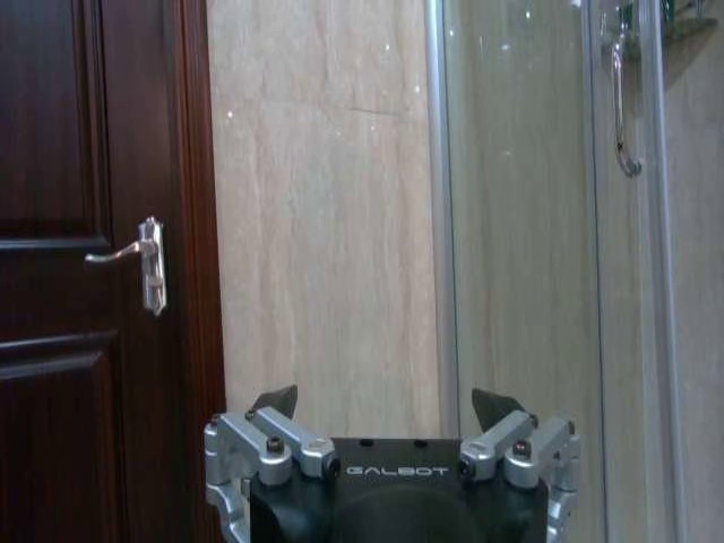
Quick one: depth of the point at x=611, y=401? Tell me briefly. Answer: Estimated at 21.7 inches.
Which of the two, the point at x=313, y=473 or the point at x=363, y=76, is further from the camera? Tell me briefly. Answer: The point at x=363, y=76 is the farther one.
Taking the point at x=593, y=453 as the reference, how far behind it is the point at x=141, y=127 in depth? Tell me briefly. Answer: Looks like 6.2 inches.
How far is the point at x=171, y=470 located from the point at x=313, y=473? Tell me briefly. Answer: Somewhere around 30.2 inches.
